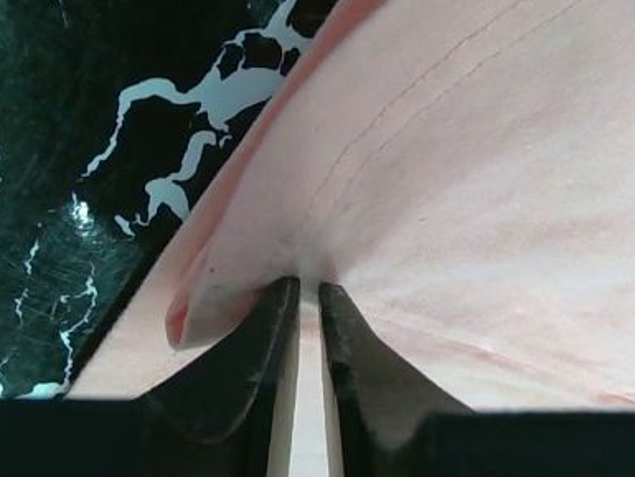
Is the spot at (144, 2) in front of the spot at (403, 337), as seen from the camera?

yes

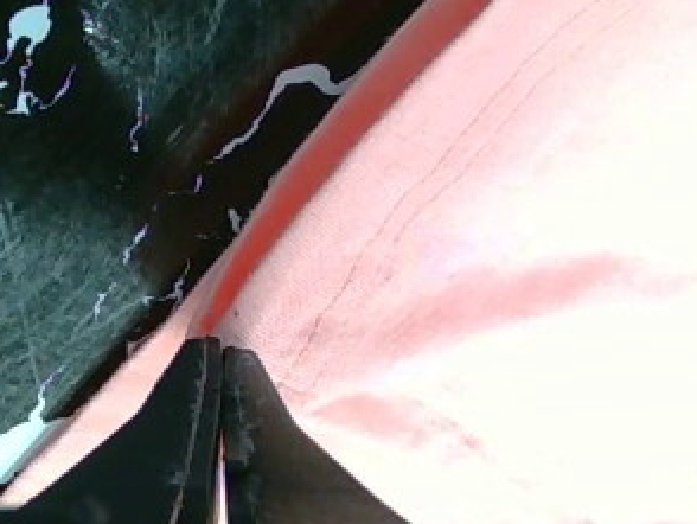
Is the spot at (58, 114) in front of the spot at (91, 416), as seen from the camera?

yes

